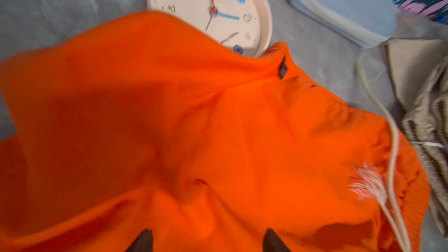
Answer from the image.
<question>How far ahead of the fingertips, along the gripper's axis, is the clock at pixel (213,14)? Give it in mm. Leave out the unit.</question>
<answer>143</answer>
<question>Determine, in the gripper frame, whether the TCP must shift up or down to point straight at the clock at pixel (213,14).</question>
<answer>up</answer>
